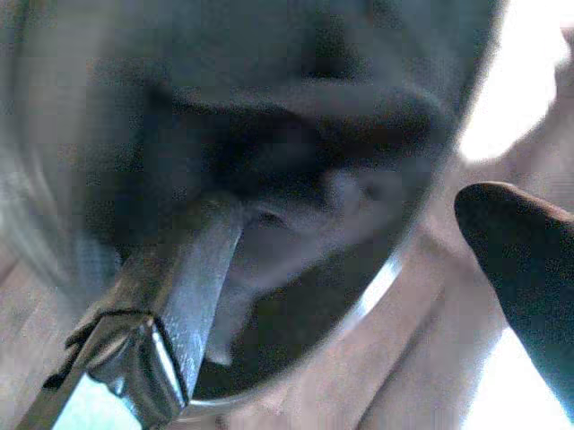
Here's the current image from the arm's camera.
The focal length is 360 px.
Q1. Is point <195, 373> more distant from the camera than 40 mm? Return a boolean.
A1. true

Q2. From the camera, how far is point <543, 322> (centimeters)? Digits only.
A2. 7.0

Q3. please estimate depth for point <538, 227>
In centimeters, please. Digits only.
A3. 7.6

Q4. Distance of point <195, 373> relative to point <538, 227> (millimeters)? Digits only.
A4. 74

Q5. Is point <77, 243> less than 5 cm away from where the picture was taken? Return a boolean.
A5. false

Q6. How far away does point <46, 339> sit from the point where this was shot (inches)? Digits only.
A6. 20.4

